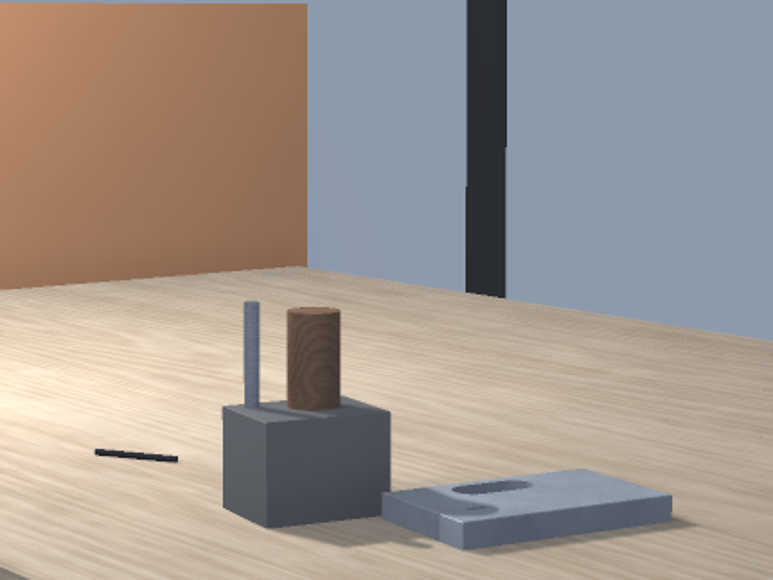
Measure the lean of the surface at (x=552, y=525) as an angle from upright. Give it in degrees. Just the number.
0
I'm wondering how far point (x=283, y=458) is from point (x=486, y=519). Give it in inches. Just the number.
4
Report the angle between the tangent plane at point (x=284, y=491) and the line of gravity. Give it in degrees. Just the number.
0
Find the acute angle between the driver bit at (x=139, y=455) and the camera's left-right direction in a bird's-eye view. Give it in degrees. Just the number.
25
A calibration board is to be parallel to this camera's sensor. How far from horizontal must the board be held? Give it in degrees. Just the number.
83
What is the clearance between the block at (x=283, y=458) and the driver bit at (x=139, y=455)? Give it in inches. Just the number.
5
